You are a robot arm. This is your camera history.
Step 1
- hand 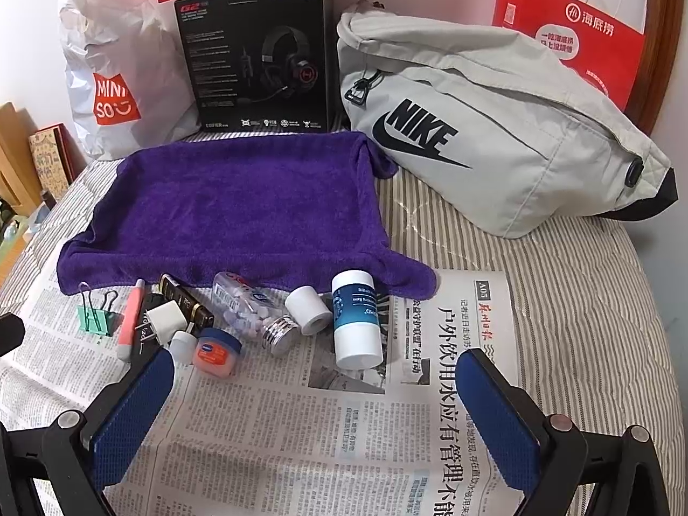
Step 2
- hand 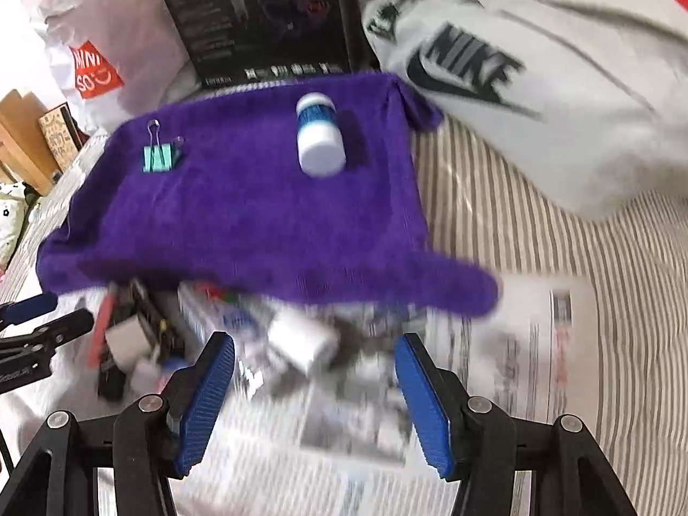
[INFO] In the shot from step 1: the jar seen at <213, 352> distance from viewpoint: 24.3 cm.
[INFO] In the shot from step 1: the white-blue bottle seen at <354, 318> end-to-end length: 7.9 cm.
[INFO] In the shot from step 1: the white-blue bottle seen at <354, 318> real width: 3.5 cm.
